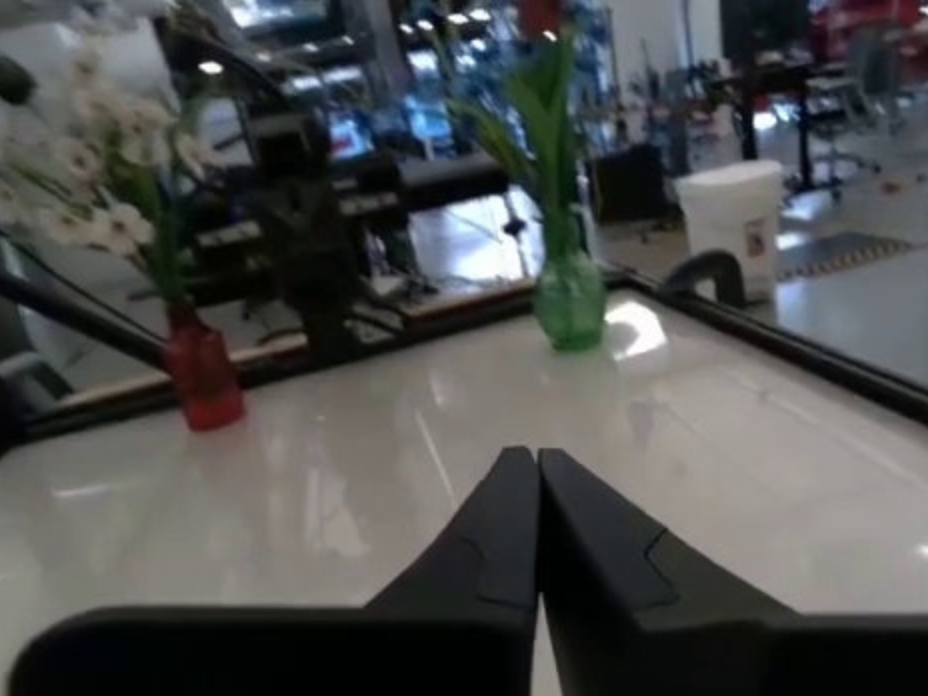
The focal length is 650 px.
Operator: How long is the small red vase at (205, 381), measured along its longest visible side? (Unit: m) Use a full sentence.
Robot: Lengthwise, the small red vase at (205, 381) comes in at around 0.124 m.
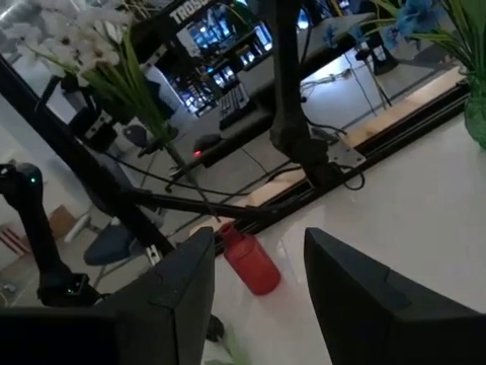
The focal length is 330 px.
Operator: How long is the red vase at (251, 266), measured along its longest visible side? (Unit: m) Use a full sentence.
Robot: Lengthwise, the red vase at (251, 266) comes in at around 0.131 m.
